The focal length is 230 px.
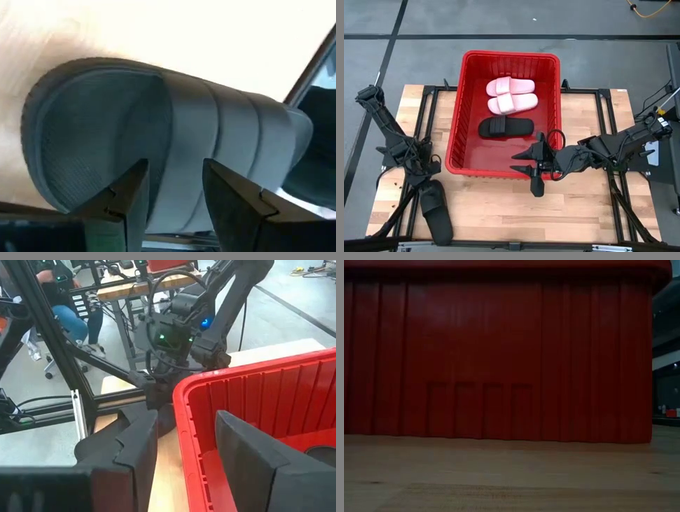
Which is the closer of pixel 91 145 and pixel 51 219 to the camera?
pixel 51 219

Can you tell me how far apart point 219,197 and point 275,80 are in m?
0.20

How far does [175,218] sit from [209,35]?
127mm

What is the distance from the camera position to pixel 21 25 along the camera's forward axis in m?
0.10

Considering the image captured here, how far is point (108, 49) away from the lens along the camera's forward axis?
0.13 m

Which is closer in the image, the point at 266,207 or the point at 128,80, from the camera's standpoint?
the point at 266,207

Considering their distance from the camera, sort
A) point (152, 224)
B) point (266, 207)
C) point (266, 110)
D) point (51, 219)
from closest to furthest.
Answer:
point (51, 219), point (266, 207), point (152, 224), point (266, 110)

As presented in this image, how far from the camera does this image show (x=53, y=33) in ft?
0.35

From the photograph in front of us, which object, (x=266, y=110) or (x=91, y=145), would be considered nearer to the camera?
(x=91, y=145)

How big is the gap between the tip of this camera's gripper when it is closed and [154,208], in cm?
2.7

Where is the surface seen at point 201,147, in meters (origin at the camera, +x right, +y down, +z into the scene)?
(0.018, 0.012, 0.124)

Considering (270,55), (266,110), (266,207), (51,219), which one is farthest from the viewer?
(270,55)

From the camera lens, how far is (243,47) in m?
0.20

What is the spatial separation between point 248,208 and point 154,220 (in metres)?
0.07

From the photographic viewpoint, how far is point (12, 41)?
0.315ft

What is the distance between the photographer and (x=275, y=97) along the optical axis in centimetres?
26.4

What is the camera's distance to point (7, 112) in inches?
4.16

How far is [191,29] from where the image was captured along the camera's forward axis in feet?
0.51

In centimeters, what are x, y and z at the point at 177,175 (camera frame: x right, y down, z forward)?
(0.5, 2.6, 12.0)

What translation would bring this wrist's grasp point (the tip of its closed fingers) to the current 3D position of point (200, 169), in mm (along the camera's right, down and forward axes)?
(17, 4, 18)

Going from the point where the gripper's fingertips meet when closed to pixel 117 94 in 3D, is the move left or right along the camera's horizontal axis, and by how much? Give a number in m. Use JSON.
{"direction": "left", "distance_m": 0.027}

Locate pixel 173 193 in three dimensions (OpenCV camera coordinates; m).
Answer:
(0.003, 0.036, 0.123)

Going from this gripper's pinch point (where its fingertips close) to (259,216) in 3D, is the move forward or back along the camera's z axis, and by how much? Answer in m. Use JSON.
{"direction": "back", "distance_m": 0.051}

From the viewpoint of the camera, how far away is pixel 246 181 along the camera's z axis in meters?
0.08

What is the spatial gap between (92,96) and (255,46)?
0.16 m

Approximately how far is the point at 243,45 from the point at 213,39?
0.126 feet
